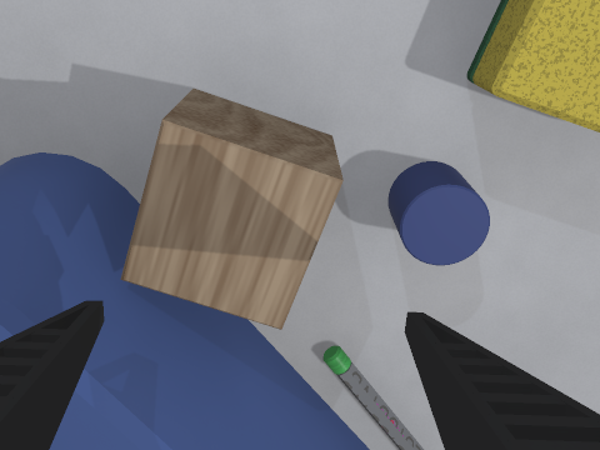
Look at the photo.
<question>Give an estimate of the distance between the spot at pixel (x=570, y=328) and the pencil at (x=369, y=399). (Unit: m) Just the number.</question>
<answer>0.085</answer>
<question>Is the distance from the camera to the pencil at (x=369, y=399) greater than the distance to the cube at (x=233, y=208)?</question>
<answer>yes</answer>
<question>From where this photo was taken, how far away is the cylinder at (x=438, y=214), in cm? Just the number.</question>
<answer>18.3</answer>
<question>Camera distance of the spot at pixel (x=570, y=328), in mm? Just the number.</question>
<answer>232</answer>
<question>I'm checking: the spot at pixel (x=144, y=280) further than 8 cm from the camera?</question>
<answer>yes</answer>
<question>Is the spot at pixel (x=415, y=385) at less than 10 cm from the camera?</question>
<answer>no</answer>
